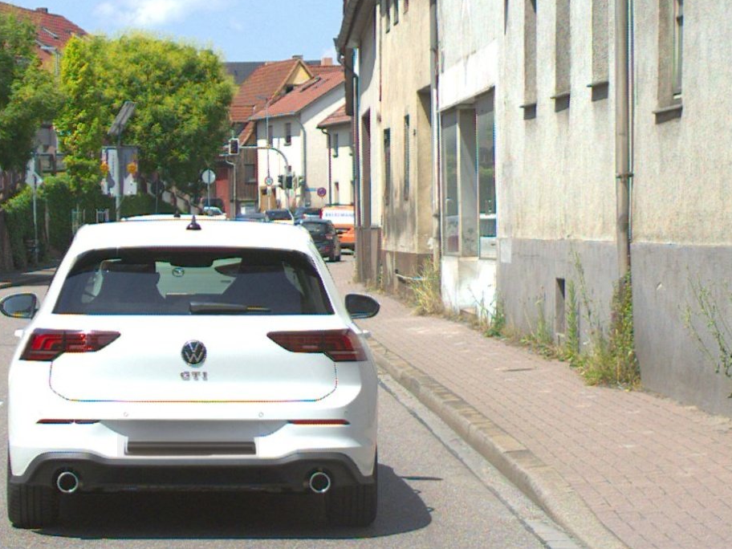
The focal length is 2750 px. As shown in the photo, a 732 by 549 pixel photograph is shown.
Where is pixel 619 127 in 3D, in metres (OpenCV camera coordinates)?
(2.06, -1.19, 22.37)

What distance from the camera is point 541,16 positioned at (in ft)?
90.0

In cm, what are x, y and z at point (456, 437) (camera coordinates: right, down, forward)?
(61, 110, 1879)

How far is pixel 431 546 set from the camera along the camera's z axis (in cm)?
1258

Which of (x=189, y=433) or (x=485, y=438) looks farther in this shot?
(x=485, y=438)

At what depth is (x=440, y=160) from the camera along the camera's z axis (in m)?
39.2

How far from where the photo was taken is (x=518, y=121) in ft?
95.1

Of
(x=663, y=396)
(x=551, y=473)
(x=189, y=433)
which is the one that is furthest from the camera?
(x=663, y=396)

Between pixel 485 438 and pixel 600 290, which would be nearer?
pixel 485 438

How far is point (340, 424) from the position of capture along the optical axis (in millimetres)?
12130

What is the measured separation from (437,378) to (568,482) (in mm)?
8792

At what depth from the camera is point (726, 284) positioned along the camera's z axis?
17056 mm

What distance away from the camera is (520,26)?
2904 cm

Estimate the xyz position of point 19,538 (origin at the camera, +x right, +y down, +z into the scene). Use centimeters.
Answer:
(-160, 122, 1270)

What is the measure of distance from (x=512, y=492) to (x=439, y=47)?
2414 centimetres

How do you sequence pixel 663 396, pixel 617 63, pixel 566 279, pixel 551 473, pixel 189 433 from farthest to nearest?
pixel 566 279 > pixel 617 63 > pixel 663 396 > pixel 551 473 > pixel 189 433

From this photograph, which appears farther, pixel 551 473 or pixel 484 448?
pixel 484 448

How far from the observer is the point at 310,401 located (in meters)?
12.2

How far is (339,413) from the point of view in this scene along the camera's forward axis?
1220cm

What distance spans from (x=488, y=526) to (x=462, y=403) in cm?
681

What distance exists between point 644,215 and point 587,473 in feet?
18.0

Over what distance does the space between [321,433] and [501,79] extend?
62.3 feet

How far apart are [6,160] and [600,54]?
4502 centimetres
